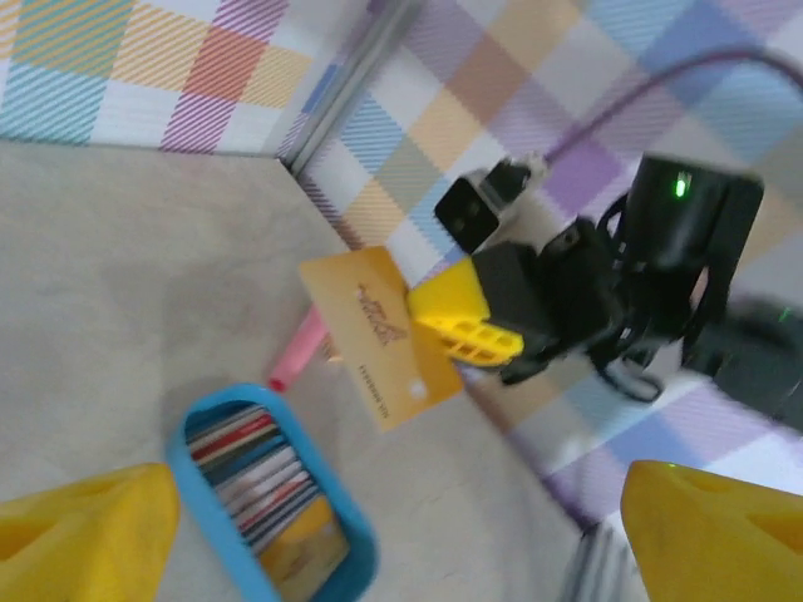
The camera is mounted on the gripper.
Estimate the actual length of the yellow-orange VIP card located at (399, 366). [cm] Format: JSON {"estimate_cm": 8.4}
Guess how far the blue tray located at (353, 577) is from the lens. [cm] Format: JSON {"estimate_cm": 39.1}
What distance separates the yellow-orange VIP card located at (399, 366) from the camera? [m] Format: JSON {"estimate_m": 0.226}
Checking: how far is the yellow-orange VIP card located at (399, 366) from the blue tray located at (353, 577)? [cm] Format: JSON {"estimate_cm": 25.4}
